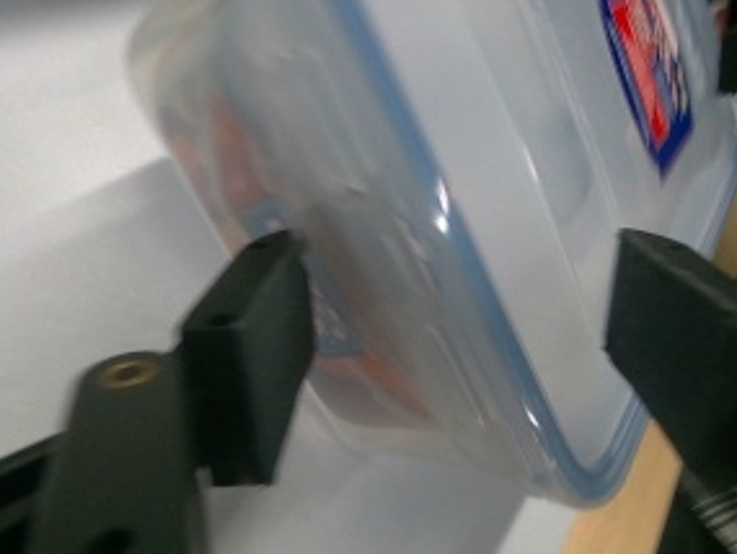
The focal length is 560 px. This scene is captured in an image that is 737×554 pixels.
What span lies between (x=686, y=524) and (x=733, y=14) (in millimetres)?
213

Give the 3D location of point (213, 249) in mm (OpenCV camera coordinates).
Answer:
(-41, -7, 154)

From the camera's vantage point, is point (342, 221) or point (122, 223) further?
point (122, 223)

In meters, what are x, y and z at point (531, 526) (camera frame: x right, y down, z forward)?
(0.050, 0.076, 0.165)

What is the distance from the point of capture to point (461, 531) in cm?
15.4

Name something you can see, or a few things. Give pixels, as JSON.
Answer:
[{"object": "clear blue-rimmed plastic lidded box", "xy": [484, 221]}]

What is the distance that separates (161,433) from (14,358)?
7.6 cm

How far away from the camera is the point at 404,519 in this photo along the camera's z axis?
0.482 feet

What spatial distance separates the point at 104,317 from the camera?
13.3cm

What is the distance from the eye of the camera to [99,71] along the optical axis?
160mm

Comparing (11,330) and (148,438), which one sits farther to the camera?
(11,330)

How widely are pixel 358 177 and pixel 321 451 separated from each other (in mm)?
76

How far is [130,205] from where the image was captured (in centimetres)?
14.8

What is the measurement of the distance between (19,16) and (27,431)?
4.23 inches

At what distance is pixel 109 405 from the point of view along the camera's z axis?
6.9 centimetres

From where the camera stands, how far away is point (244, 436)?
7.8 centimetres

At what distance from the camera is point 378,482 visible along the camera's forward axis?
14.8cm
